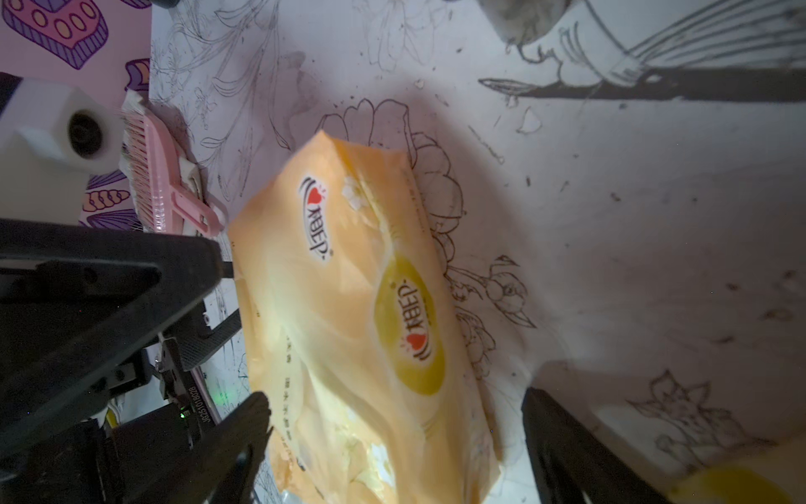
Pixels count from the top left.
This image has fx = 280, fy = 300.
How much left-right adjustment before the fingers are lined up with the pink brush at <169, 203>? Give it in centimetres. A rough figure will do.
23 centimetres to the left

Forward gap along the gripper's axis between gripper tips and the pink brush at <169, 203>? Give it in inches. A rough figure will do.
8 inches

